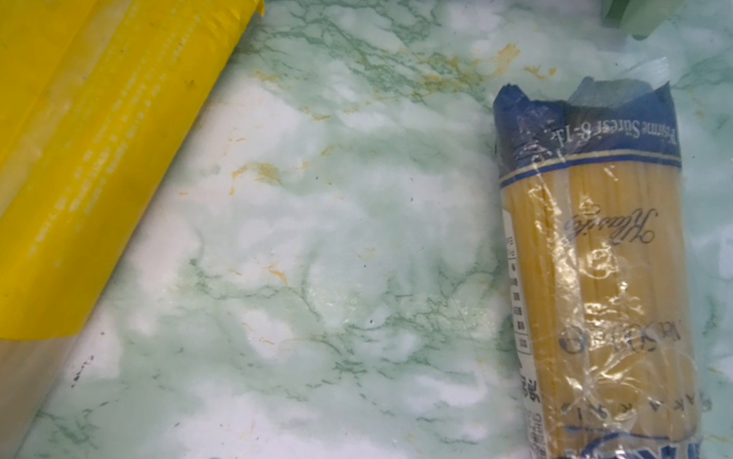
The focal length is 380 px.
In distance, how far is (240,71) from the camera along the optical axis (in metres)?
0.18

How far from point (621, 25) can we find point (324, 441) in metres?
0.20

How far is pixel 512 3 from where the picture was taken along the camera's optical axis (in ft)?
0.58

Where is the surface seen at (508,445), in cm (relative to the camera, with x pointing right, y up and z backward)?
(6.1, -8.5, -15.3)

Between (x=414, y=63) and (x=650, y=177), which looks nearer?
(x=650, y=177)

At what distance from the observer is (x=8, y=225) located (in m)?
0.14

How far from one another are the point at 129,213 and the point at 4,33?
76 mm

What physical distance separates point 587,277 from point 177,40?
0.578 ft

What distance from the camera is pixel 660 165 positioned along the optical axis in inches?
5.38

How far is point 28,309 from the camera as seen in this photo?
0.14 m

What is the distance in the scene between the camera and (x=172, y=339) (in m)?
0.17

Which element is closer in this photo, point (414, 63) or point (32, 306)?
point (32, 306)

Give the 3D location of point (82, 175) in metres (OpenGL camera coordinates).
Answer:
(-0.104, 0.018, -0.148)

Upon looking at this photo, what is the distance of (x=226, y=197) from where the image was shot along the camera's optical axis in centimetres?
17.2

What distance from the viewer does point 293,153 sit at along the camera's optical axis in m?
0.17

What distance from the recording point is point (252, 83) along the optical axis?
0.583 feet

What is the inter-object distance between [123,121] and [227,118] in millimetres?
40

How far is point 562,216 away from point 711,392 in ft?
0.35

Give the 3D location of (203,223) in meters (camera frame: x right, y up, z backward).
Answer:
(-0.070, 0.002, -0.171)

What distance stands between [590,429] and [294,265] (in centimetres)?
12.6
